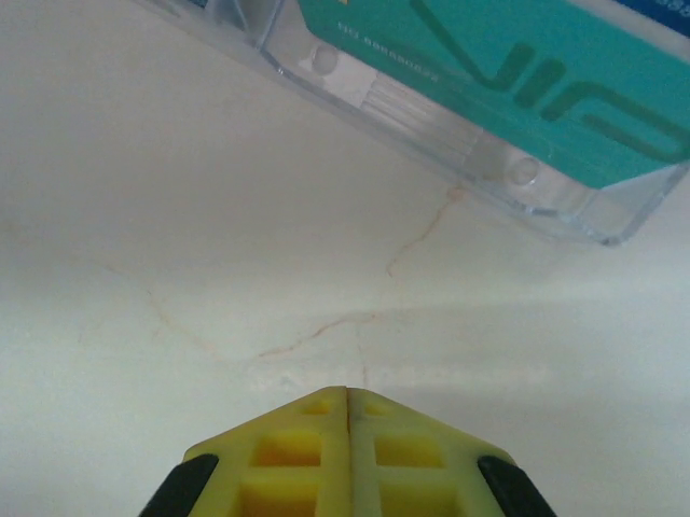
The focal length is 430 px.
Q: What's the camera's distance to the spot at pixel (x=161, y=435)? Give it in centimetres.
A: approximately 16.2 centimetres
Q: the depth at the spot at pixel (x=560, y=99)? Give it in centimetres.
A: approximately 7.7 centimetres
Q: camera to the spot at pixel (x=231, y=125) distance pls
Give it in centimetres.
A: approximately 12.7 centimetres
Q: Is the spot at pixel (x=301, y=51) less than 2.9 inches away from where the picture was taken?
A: no
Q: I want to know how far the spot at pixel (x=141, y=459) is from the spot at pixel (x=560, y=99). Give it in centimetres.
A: approximately 18.6 centimetres
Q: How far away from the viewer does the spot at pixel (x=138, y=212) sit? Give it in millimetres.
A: approximately 142 millimetres
